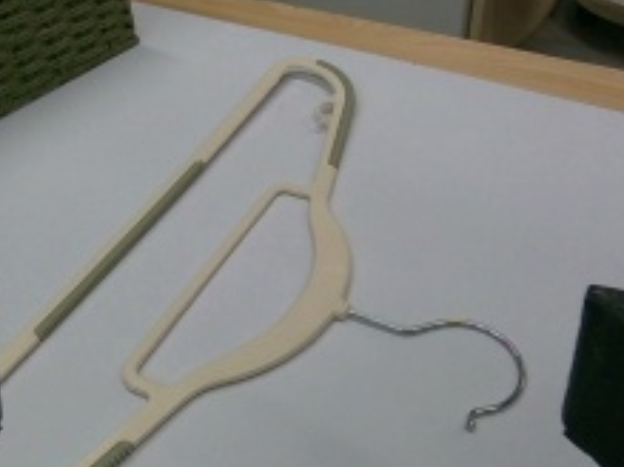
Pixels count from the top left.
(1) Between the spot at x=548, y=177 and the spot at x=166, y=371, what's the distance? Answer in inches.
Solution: 9.0 in or so.
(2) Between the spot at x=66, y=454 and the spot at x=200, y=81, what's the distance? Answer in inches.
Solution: 12.1 in or so.
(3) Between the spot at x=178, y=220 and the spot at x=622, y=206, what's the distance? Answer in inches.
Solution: 9.0 in or so.
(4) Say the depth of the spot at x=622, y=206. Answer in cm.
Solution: It's 33.6 cm away.
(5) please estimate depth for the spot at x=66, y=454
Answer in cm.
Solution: 22.8 cm from the camera.
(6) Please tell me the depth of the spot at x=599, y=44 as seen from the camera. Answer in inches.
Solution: I'd say 71.6 in.
